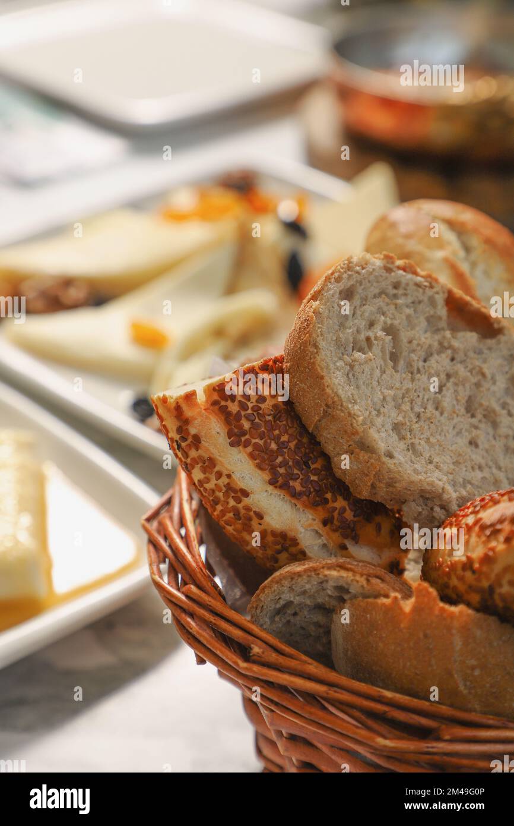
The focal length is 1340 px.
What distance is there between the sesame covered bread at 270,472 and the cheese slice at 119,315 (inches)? A straight line from the sesame covered bread at 270,472 to the cheese slice at 119,315 would be 12.3 inches long.
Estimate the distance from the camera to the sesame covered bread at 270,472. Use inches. The depth of the sesame covered bread at 270,472 is 16.6 inches.
